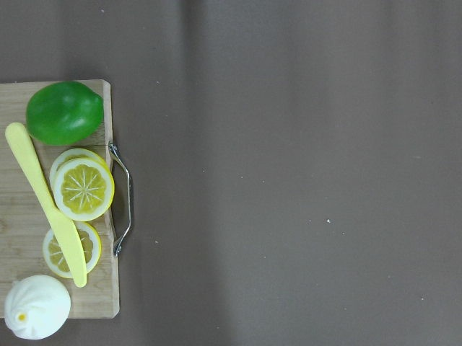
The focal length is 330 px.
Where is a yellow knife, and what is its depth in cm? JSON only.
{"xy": [44, 201], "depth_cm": 32.3}
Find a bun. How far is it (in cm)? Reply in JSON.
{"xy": [36, 308], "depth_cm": 30.2}
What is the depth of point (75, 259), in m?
0.324
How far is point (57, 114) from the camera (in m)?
0.282
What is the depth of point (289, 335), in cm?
34.3
